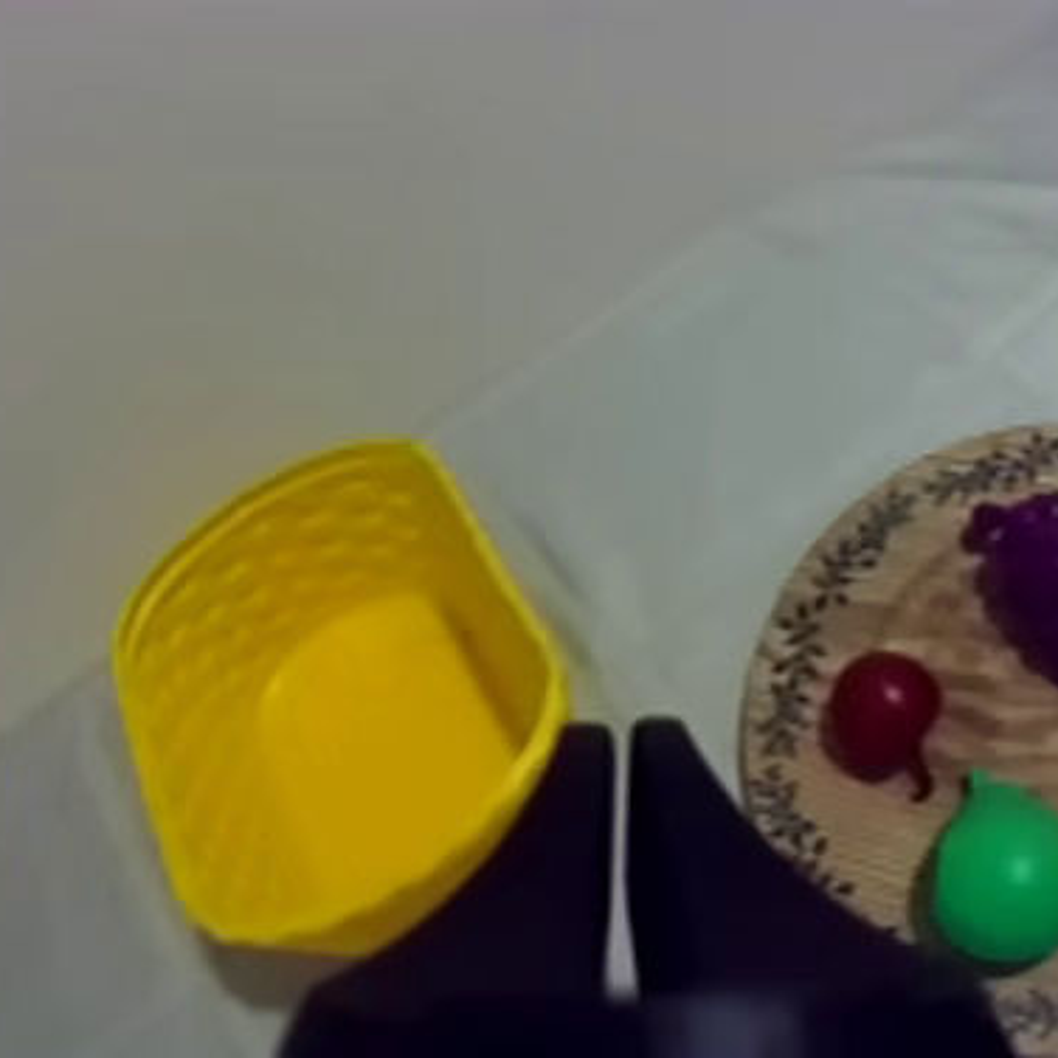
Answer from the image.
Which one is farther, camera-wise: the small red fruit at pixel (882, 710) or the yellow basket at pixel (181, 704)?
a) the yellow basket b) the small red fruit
a) the yellow basket
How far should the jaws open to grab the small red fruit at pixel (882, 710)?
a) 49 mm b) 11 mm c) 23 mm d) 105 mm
a) 49 mm
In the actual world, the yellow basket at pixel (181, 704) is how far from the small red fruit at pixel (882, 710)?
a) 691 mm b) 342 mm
b) 342 mm
